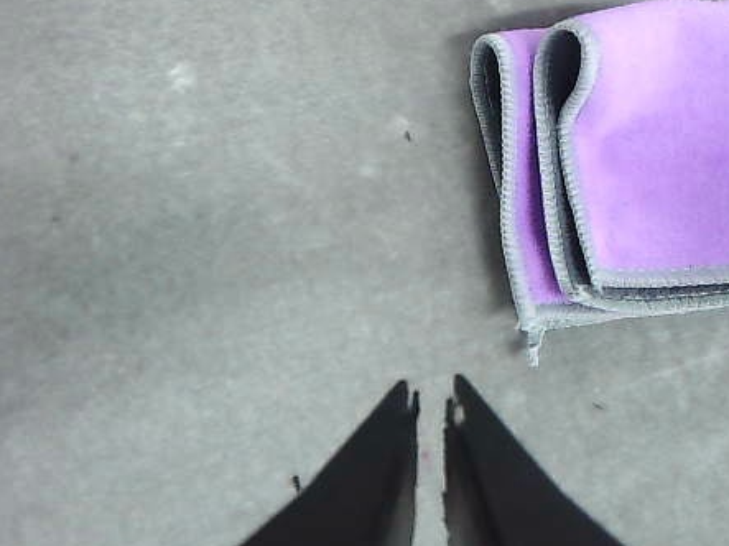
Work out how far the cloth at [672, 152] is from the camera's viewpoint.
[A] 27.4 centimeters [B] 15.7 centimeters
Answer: [A] 27.4 centimeters
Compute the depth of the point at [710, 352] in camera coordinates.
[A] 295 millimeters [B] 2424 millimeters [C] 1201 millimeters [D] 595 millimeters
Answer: [A] 295 millimeters
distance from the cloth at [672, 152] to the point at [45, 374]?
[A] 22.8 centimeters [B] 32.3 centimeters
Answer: [A] 22.8 centimeters
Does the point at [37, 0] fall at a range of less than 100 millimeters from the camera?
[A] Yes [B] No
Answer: [B] No
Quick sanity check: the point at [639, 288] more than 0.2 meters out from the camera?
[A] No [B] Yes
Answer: [B] Yes
